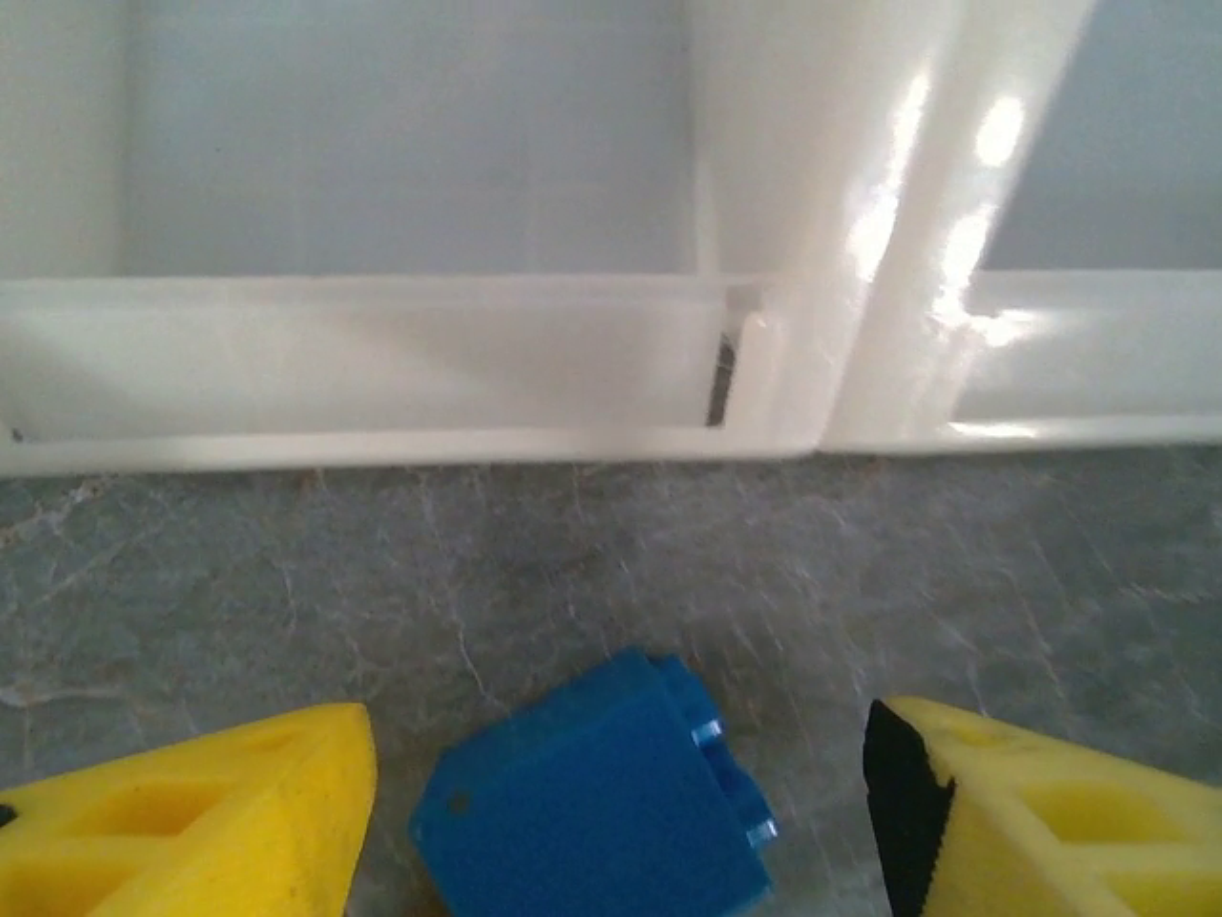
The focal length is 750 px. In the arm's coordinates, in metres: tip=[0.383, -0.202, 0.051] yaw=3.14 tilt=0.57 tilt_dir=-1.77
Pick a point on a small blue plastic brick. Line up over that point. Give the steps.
Small blue plastic brick: pixel (575, 812)
Going straight down, the gripper lands at: (606, 727)
Error right in the picture ≈ -0.005 m
Error up in the picture ≈ -0.010 m
Picture right, in the arm's axes = (cos(yaw), sin(yaw)) = (cos(3.14), sin(3.14)) = (-1.000, 0.002)
Picture up, in the arm's axes = (-sin(yaw), cos(yaw)) = (-0.002, -1.000)
Move = error right × picture right + error up × picture up = -0.005 × (-1.000, 0.002) + (-0.010) × (-0.002, -1.000) = (0.005, 0.010) m
Target = tip + move = (0.383, -0.202) + (0.005, 0.010) = (0.388, -0.192) m
Length of the move = √(0.005² + 0.010²) = 0.011 m
Lined up to begin with (within 0.02 m)? 0.011 < 0.02, so yes
